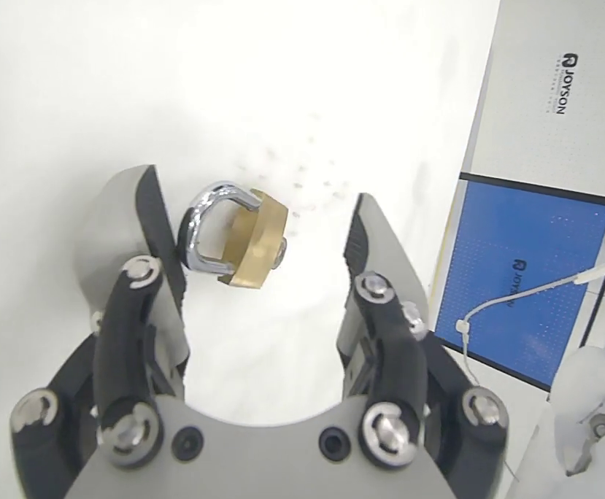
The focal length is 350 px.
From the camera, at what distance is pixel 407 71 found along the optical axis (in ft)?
0.876

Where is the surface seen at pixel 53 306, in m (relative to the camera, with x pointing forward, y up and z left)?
(0.116, -0.020, 0.087)

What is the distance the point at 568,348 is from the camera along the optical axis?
278.4 centimetres

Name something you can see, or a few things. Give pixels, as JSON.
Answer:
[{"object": "chrome shackle", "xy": [206, 228]}]

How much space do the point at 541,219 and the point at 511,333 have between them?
3.091ft

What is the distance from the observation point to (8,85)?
8.1cm

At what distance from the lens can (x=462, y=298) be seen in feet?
10.220

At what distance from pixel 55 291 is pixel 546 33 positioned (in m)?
3.159

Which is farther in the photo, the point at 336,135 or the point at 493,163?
the point at 493,163

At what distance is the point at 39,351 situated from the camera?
118mm

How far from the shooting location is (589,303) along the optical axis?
8.526 feet

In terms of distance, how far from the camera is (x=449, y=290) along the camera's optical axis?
3.161 metres

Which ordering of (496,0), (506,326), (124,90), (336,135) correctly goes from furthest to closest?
1. (506,326)
2. (496,0)
3. (336,135)
4. (124,90)

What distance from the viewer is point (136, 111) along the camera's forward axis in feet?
0.367

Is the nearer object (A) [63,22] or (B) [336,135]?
(A) [63,22]

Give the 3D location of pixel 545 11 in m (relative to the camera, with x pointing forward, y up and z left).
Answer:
(2.234, 1.604, -1.667)

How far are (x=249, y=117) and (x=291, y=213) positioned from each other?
67 millimetres

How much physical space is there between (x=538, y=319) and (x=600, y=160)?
120.4cm
